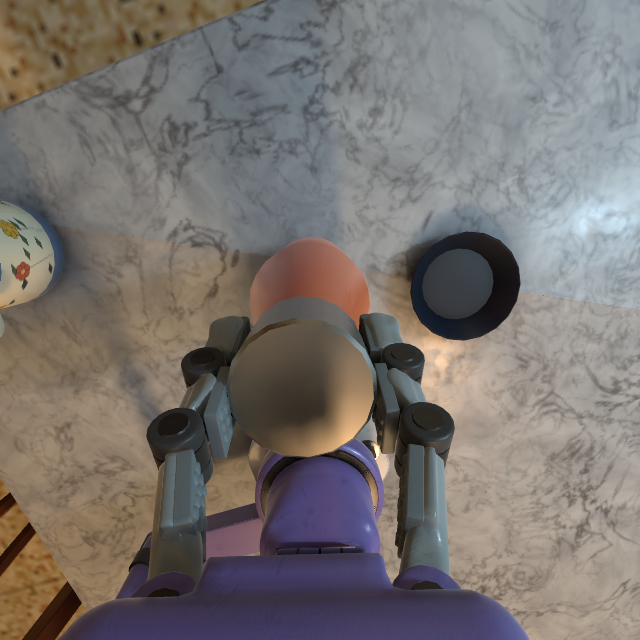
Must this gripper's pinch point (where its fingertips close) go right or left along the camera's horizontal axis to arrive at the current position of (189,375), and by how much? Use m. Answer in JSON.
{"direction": "left", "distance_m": 0.032}

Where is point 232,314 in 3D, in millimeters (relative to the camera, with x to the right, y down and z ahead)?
(-94, -6, 409)

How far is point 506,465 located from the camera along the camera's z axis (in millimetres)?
457

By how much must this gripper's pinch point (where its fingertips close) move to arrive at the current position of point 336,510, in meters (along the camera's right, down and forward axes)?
(0.018, 0.134, 0.162)

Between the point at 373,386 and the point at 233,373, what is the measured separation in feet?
0.12

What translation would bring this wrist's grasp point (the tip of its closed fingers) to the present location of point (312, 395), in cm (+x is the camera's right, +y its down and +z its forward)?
(0.3, 0.9, -2.5)

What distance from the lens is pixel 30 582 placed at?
1.42 m

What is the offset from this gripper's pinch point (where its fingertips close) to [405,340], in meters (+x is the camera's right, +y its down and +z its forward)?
(0.099, 0.010, 0.288)

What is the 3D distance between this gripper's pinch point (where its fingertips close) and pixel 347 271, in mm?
76

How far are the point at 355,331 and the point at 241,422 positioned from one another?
0.138ft

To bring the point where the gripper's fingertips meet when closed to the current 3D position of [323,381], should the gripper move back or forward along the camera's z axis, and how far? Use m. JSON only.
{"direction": "back", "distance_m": 0.026}

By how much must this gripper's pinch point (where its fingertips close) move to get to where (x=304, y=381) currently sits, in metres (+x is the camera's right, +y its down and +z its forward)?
(0.001, 0.005, -0.026)

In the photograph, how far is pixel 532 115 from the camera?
1.193 ft

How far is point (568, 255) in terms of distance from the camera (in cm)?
39.7

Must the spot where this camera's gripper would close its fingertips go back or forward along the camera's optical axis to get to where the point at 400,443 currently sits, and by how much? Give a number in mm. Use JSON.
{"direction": "back", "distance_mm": 35}

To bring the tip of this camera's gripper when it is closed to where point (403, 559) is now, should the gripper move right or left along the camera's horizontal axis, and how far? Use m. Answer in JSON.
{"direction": "right", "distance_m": 0.021}

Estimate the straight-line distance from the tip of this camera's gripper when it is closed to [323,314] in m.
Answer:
0.03

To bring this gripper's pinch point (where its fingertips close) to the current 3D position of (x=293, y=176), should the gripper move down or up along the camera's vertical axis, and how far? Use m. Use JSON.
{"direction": "up", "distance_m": 0.154}

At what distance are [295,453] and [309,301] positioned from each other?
47 millimetres

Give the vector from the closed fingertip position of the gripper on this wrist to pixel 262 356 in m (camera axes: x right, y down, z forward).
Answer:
(-0.010, -0.002, -0.028)
